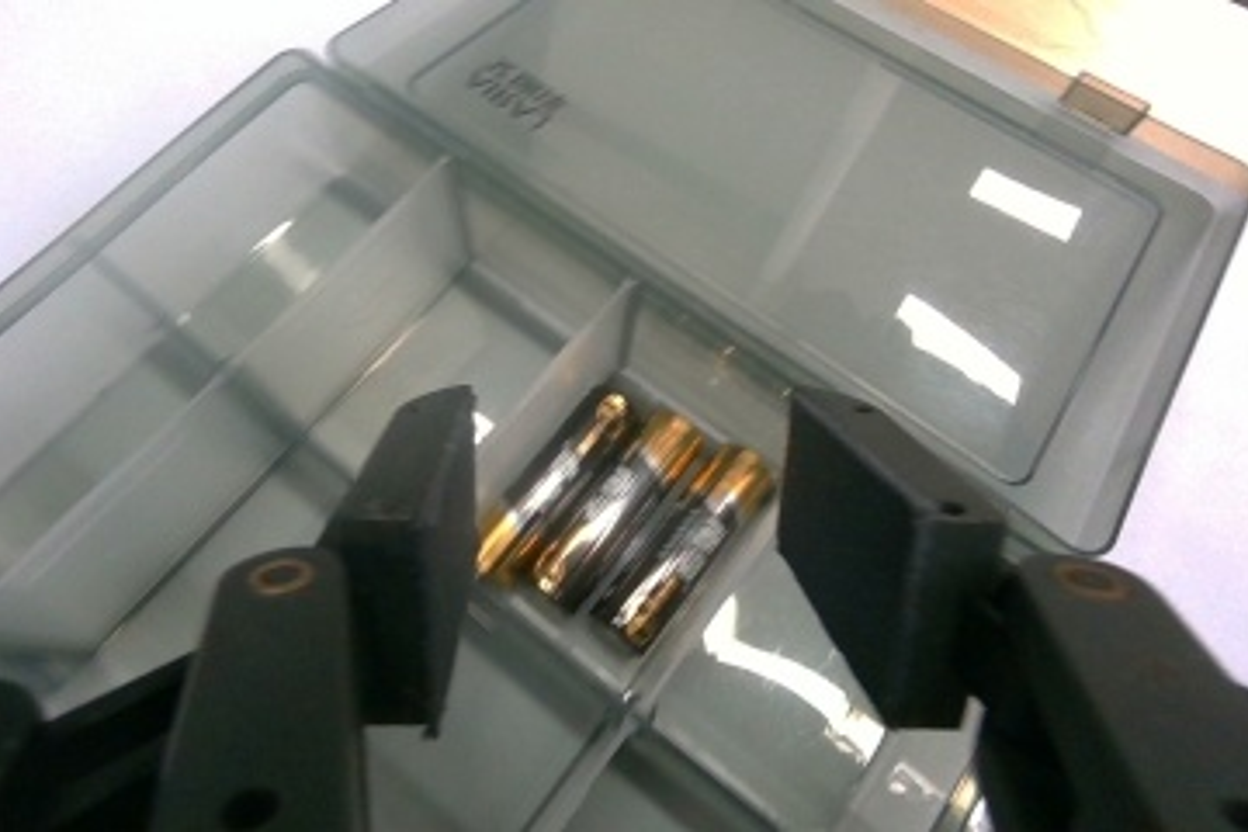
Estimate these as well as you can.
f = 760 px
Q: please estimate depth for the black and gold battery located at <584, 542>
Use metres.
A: About 0.156 metres.
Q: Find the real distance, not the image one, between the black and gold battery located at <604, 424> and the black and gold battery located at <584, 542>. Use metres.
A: About 0.026 metres.
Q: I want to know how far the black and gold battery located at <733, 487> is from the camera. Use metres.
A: About 0.161 metres.
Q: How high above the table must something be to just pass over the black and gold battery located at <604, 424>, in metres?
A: About 0.017 metres.
